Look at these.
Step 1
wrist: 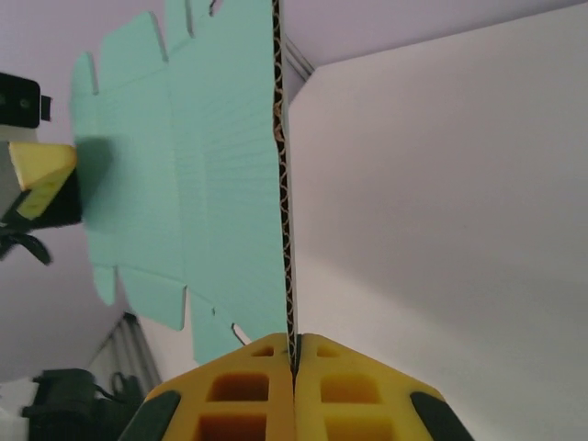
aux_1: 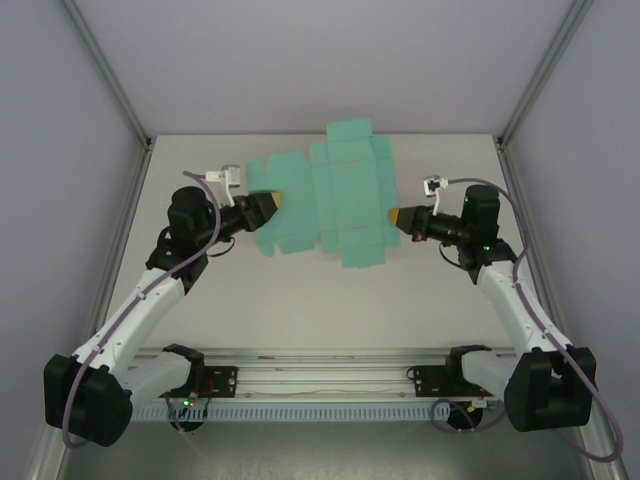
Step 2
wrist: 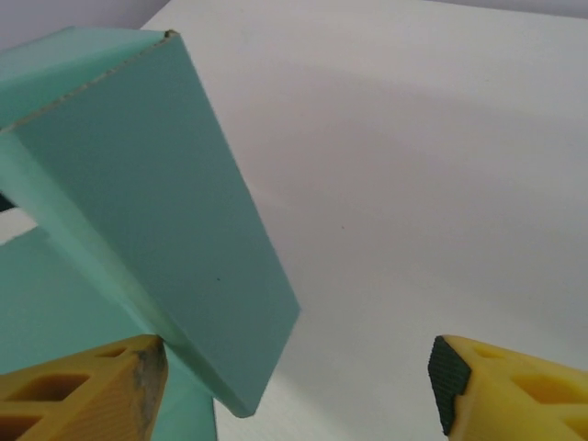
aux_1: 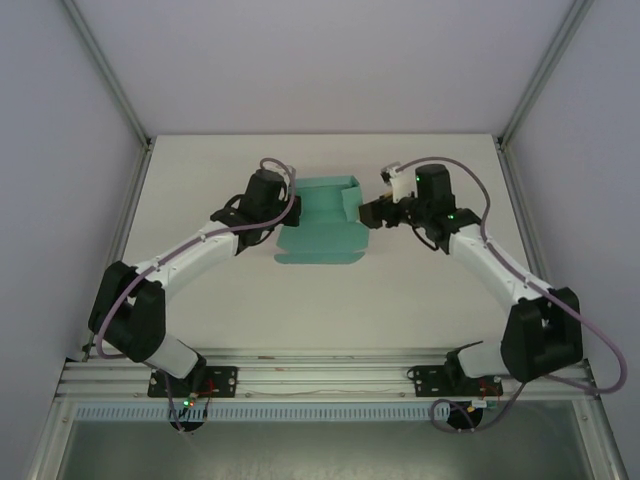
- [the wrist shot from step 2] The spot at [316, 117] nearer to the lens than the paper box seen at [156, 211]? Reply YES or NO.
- NO
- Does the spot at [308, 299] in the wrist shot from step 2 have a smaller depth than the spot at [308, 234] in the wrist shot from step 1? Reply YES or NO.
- YES
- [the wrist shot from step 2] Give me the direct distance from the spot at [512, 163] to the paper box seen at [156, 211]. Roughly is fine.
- 32 cm
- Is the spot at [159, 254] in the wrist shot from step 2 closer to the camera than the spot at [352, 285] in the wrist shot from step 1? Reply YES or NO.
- YES
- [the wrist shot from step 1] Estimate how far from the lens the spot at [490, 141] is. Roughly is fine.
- 40 cm
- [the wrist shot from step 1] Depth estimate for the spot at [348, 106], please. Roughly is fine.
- 66 cm
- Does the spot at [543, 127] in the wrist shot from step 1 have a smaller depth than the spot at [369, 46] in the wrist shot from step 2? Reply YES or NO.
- YES
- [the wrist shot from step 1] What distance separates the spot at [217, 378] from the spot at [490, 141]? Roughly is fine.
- 42 cm
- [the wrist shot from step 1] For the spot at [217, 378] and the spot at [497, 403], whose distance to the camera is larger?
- the spot at [497, 403]
